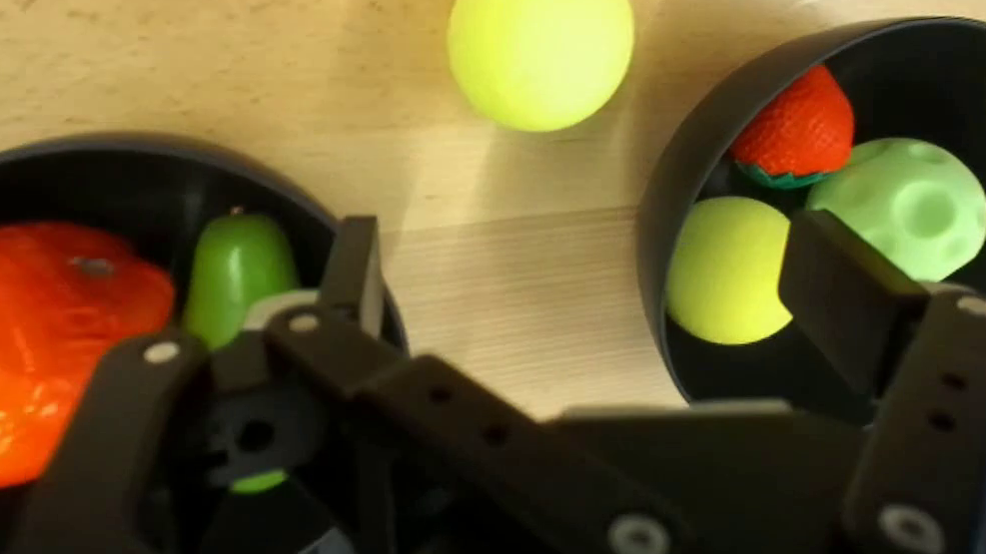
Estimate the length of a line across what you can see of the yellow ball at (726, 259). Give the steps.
Actual size ≈ 5.8 cm
Endpoints: (725, 197), (729, 344)
Apparent size = √((729 − 725)² + (344 − 197)²) = 147 px
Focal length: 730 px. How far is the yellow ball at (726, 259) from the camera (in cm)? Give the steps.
Depth = focal length × actual size / apparent size = 730 × 5.8 / 147 = 28.8 cm
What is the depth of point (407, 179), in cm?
28.3
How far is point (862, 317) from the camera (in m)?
0.13
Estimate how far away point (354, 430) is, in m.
0.10
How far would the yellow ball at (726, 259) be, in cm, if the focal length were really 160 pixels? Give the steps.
Depth = focal length × actual size / apparent size = 160 × 5.8 / 147 = 6.3 cm
